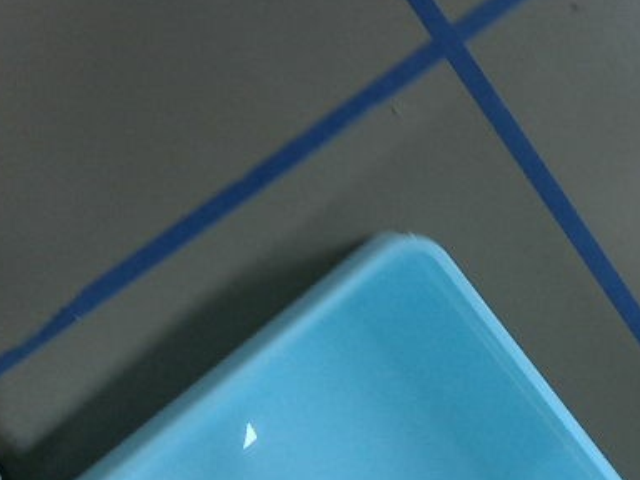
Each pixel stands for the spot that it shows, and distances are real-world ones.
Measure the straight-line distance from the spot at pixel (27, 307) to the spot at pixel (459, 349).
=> 7.8 in
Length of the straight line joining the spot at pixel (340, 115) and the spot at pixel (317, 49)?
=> 1.2 in
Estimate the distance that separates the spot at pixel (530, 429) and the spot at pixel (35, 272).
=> 9.4 in
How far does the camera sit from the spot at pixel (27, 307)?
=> 14.4 in
